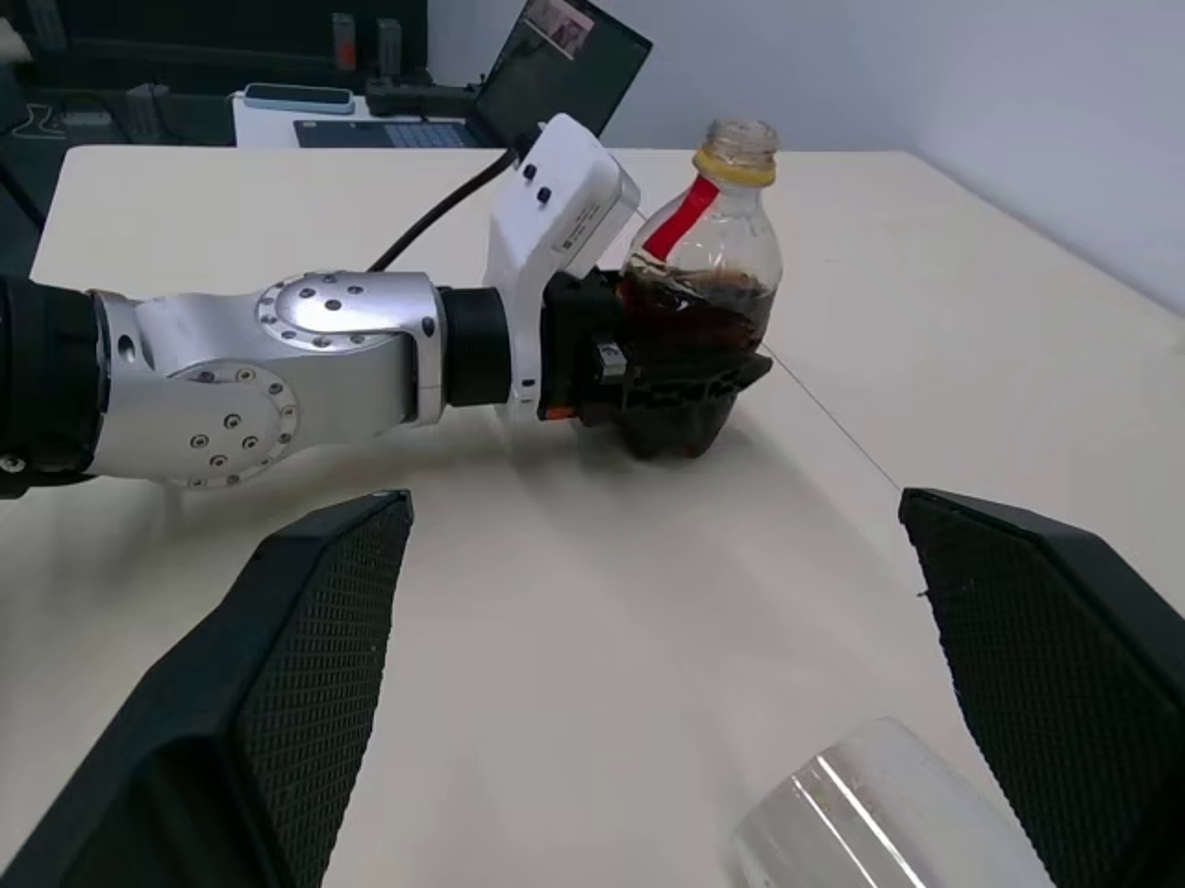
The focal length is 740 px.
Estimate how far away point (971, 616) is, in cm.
8.6
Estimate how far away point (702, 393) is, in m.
0.316
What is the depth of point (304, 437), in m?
0.264
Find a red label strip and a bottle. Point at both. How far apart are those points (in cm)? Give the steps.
Red label strip: pixel (700, 195), depth ~ 29.0 cm
Bottle: pixel (700, 276), depth ~ 29.0 cm
Offset across the image ~ 3.2 cm
Depth offset = 29.0 - 29.0 = 0.0 cm
Total distance = sqrt(offset across the image**2 + depth offset**2) = sqrt(3.2**2 + 0.0**2) = 3.2 cm
